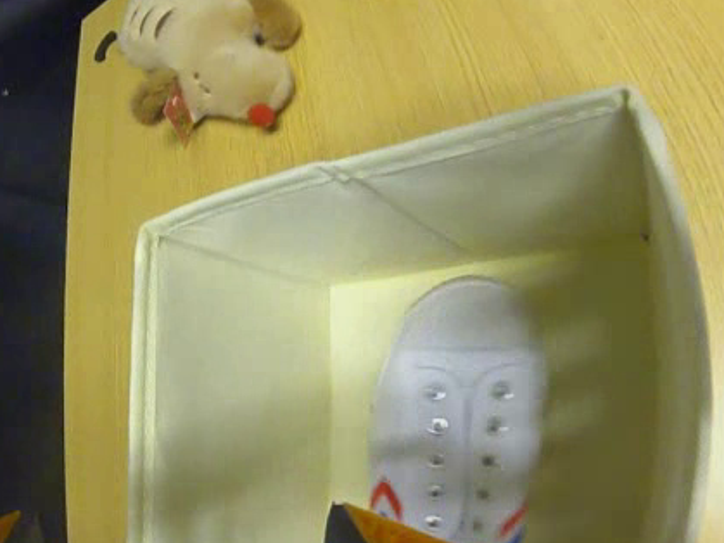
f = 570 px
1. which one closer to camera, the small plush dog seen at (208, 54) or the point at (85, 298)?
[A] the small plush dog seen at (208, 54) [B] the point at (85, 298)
A
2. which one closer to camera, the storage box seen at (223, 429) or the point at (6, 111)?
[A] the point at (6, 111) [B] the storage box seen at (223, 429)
B
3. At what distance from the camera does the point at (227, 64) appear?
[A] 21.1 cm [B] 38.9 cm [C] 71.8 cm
B
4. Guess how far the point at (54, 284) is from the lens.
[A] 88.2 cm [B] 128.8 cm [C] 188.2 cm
A
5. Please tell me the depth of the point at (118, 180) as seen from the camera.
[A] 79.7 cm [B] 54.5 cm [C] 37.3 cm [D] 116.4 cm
B
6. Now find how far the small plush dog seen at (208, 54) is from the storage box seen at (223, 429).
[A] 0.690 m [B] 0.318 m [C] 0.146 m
B
